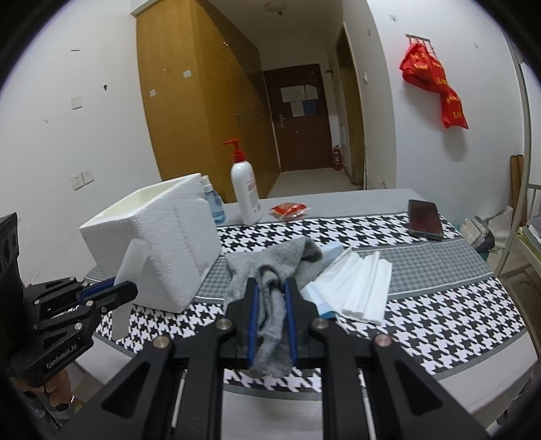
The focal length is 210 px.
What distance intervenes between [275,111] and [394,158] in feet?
9.59

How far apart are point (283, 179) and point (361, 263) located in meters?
3.33

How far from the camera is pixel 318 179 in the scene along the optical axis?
320.5 centimetres

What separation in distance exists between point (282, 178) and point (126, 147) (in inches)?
106.61

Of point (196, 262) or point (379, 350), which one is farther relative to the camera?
point (196, 262)

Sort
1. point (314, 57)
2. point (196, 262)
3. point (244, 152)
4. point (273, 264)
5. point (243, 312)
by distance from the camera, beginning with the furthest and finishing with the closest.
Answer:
point (314, 57) > point (244, 152) > point (196, 262) > point (273, 264) > point (243, 312)

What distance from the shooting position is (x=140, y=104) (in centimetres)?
124.7

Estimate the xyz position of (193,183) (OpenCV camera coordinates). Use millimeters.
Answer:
(-127, -77, 320)

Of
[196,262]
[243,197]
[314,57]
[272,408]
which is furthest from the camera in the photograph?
[314,57]

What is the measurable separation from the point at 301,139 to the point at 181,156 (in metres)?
2.69

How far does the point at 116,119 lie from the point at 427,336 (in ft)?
6.05

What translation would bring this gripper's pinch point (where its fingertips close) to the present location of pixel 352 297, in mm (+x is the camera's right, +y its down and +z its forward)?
(103, 48, 110)

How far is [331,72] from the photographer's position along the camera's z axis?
2594mm

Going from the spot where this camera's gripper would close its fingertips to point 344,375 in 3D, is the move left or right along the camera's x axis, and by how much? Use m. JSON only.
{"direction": "right", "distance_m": 0.021}

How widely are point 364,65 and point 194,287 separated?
6.380 feet

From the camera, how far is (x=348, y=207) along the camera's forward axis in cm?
48.2

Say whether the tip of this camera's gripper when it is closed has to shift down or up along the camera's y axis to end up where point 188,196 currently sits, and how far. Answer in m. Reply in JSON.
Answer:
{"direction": "up", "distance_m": 0.089}

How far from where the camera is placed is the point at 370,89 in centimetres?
126.2

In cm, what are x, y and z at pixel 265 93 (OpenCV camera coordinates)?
(-8.9, -247.8, 318.2)

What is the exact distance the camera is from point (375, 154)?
156.3 cm

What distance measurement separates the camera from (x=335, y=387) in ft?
0.14

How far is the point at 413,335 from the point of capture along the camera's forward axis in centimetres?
17.3

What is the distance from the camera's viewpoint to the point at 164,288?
24.4 centimetres

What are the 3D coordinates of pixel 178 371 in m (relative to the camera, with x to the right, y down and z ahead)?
(-0.036, 0.055, 0.061)

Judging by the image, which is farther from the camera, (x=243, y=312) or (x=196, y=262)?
(x=196, y=262)

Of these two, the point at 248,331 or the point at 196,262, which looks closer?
the point at 248,331

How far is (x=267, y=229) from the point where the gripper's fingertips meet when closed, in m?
0.33
